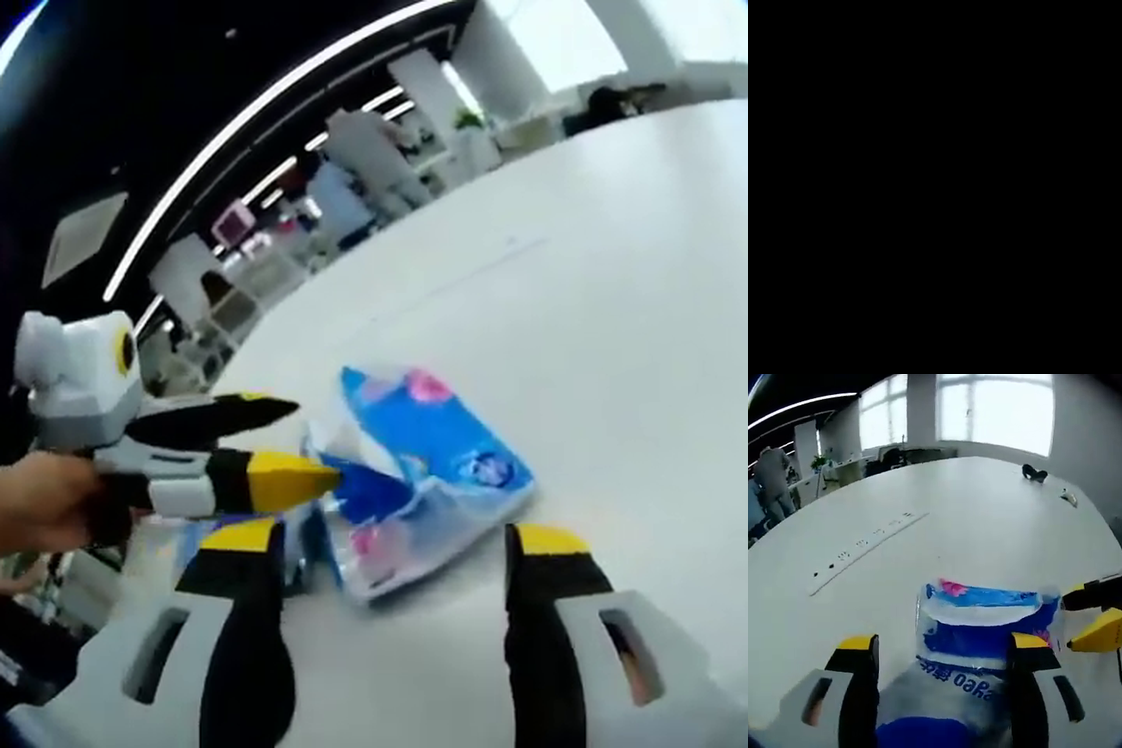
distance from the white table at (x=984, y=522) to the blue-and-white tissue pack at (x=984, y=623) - 0.264 m
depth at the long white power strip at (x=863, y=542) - 0.292 m
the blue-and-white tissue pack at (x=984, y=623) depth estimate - 0.113 m
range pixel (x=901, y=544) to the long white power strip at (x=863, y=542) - 0.080 m
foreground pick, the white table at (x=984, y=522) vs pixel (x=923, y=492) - The white table at (x=984, y=522)
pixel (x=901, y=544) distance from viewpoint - 0.280 m
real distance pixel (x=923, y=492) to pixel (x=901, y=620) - 0.414 m
